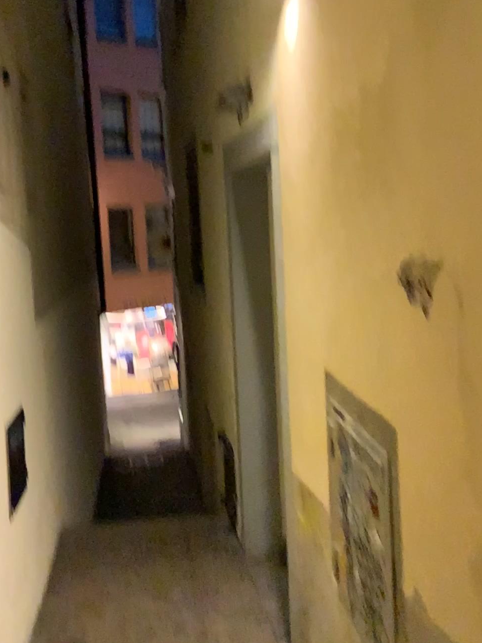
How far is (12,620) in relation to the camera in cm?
410

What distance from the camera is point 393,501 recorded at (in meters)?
2.14

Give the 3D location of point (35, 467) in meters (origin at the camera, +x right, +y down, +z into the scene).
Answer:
(-1.26, 0.89, 4.86)

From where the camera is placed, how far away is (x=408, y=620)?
81.5 inches

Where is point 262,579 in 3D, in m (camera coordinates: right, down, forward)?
(0.13, 1.52, 4.72)

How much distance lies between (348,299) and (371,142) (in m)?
0.51

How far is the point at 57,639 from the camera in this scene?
173 inches

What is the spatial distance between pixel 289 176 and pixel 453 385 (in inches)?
75.7

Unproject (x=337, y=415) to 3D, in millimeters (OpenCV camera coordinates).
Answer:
(319, 310, 2634)

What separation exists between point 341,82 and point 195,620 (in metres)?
3.05

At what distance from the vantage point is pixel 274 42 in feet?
12.6

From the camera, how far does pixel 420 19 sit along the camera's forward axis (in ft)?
5.67

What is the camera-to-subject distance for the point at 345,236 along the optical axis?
248cm

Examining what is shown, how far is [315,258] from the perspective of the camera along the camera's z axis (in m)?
3.02

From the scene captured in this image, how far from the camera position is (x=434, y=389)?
178 cm
